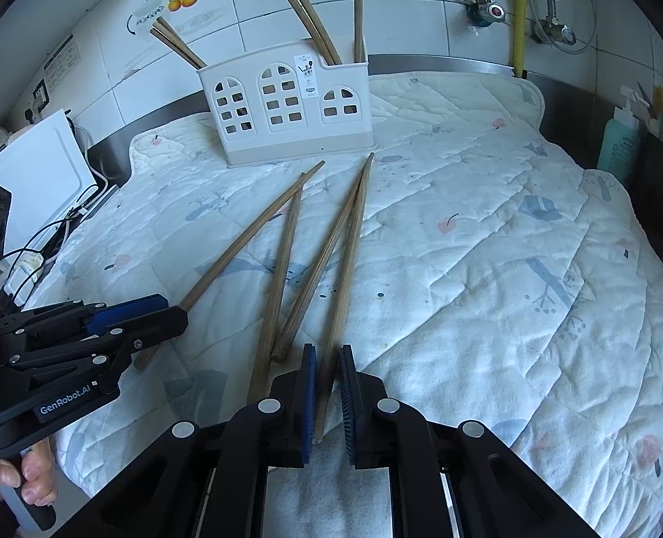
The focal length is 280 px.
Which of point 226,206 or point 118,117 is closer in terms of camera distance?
point 226,206

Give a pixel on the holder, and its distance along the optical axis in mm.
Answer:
(289,108), 269 mm

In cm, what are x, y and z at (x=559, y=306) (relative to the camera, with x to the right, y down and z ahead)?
(13.1, 1.9, 11.9)

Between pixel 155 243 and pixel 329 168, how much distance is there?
0.623 feet

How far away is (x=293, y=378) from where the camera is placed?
0.093 meters

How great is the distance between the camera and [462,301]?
0.135m

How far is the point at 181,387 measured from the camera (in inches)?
4.79

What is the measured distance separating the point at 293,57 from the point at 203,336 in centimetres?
27.4

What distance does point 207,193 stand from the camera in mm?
283

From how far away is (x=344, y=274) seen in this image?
15.8 centimetres

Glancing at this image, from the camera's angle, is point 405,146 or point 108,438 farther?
point 405,146

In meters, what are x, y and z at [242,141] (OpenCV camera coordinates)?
(-0.108, -0.158, 0.304)

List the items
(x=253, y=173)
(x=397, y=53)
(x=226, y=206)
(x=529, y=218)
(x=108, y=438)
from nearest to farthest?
(x=108, y=438) < (x=529, y=218) < (x=226, y=206) < (x=253, y=173) < (x=397, y=53)

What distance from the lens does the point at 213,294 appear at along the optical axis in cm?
16.7

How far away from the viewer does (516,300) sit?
0.419ft

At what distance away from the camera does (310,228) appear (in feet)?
0.657

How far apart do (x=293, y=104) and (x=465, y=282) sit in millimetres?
253

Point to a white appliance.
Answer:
(40, 175)

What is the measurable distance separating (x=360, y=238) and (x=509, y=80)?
1.310 feet
